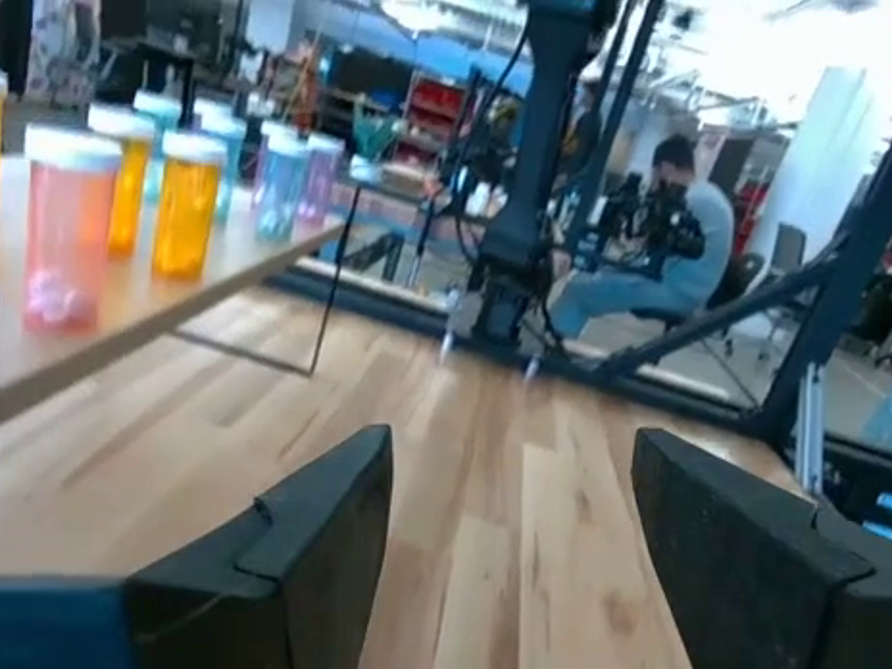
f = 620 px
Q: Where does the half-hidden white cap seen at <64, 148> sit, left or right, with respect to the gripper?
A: Left.
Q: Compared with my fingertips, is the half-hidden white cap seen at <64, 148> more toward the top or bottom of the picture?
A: The half-hidden white cap seen at <64, 148> is nearer the top of the picture than the fingertips.
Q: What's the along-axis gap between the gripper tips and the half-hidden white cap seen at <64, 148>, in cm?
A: About 9.8 cm along the axis.
